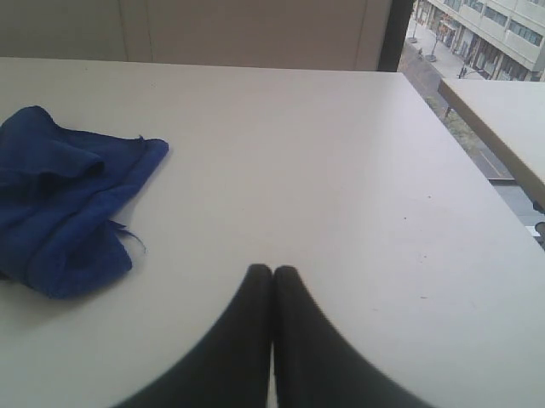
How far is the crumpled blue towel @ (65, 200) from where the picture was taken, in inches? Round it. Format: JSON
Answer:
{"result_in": 15}
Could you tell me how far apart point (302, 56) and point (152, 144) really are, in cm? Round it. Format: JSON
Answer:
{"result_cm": 56}
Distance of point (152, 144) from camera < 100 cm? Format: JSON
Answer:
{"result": true}
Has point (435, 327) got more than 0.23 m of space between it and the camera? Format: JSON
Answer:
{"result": true}
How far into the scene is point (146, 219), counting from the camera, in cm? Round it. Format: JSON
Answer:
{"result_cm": 39}
